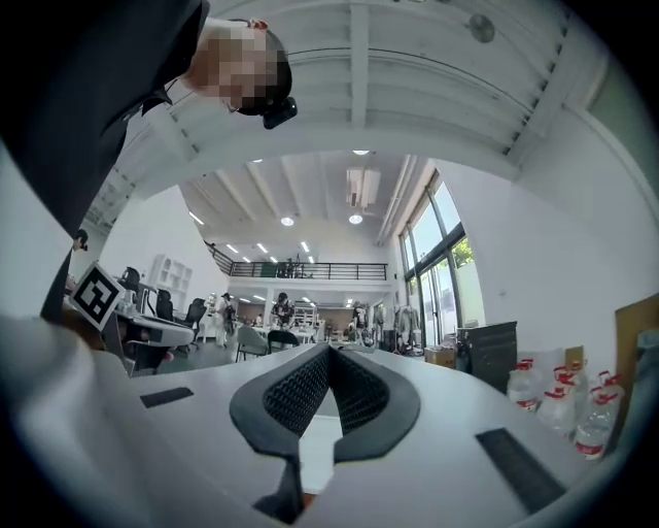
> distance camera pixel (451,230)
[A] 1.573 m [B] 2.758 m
B
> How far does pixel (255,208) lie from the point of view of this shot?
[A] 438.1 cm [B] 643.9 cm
B
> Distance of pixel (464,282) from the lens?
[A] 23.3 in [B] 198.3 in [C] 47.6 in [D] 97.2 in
D
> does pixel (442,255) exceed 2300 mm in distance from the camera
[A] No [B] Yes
B
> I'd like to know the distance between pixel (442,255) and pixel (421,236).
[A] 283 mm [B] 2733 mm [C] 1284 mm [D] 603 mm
C
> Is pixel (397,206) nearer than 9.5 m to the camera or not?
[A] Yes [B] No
A
